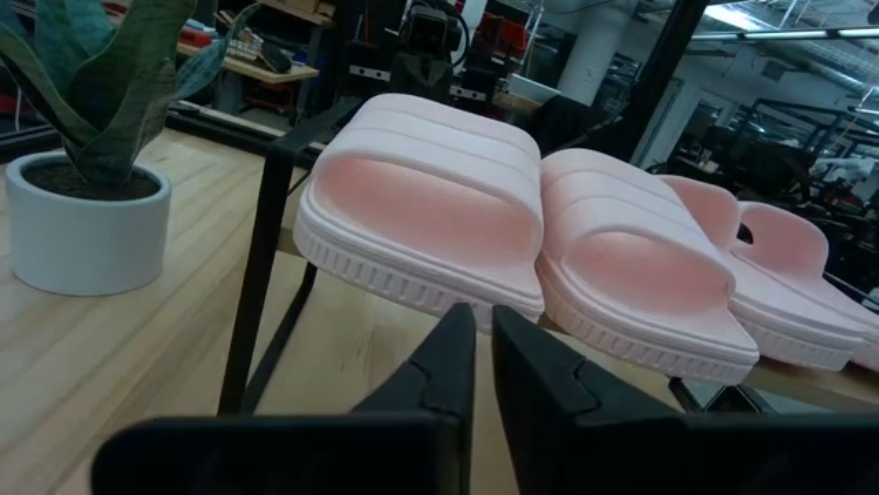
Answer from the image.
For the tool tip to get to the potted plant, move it 21.9 cm left, 6.2 cm up and 19.0 cm forward.
